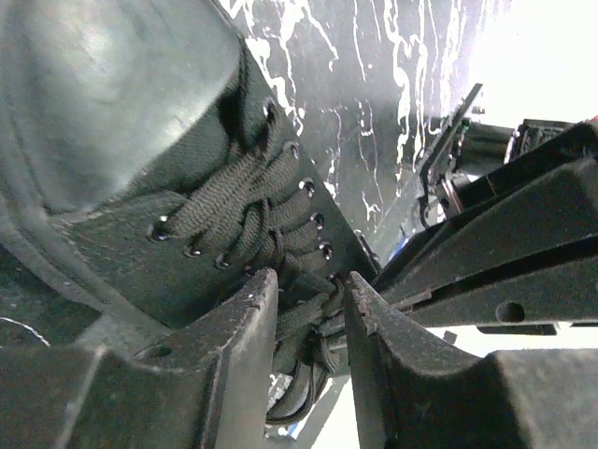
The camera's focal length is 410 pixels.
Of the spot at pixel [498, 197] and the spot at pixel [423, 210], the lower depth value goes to the spot at pixel [498, 197].
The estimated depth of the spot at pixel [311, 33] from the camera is 20 centimetres.
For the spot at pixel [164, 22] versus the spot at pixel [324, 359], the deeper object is the spot at pixel [324, 359].
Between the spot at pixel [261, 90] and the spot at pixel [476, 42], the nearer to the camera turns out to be the spot at pixel [261, 90].
